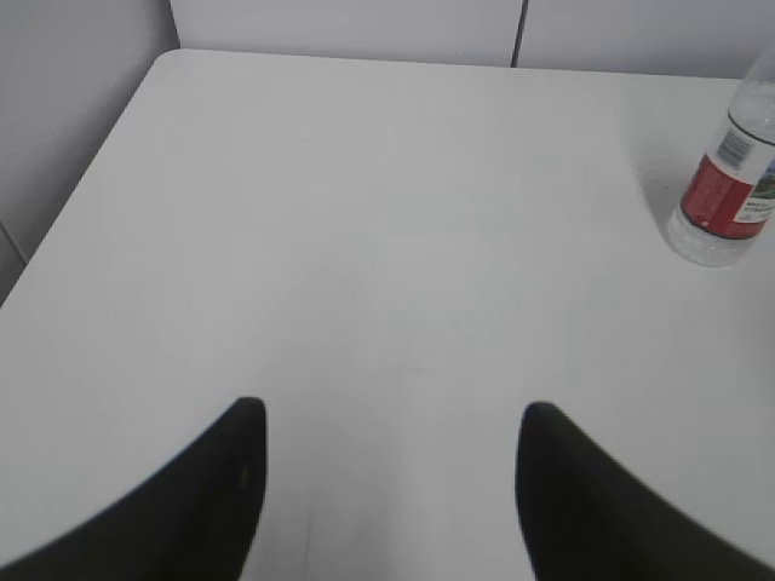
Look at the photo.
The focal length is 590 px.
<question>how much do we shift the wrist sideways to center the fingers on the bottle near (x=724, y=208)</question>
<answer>Right 21.0cm.</answer>
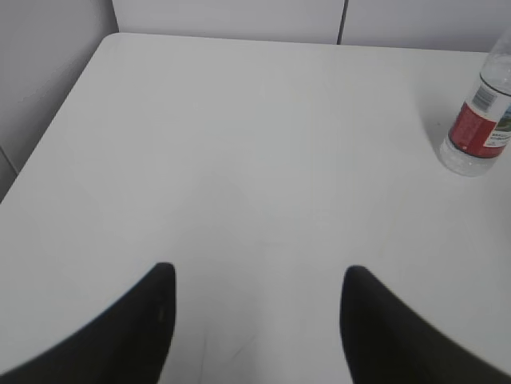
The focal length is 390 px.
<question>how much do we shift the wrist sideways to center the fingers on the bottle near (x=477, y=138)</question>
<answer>Right 21.0cm.</answer>
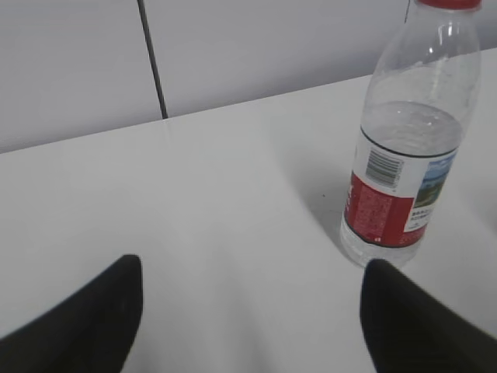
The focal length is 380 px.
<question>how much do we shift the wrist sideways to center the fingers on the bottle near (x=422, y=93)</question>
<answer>Right 9.4cm.</answer>
